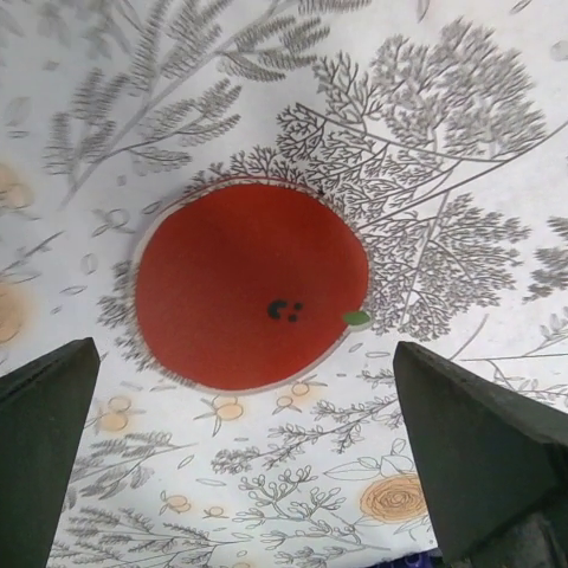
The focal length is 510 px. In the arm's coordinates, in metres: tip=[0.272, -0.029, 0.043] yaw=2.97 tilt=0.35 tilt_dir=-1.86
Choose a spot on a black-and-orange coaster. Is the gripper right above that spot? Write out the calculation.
Black-and-orange coaster: pixel (250, 289)
Where the gripper would land: (240, 301)
Gap right in the picture ≈ 0.003 m
Gap up in the picture ≈ 0.005 m
Picture right, in the arm's axes = (cos(yaw), sin(yaw)) = (cos(2.97), sin(2.97)) = (-0.985, 0.171)
Picture up, in the arm's axes = (-sin(yaw), cos(yaw)) = (-0.171, -0.985)
Move = gap right × picture right + gap up × picture up = 0.003 × (-0.985, 0.171) + 0.005 × (-0.171, -0.985) = (-0.004, -0.004) m
Target = tip + move = (0.272, -0.029) + (-0.004, -0.004) = (0.268, -0.033) m
Length of the move = √((-0.004)² + (-0.004)²) = 0.006 m
Lined up (within 0.02 m)? 0.006 < 0.02, so yes
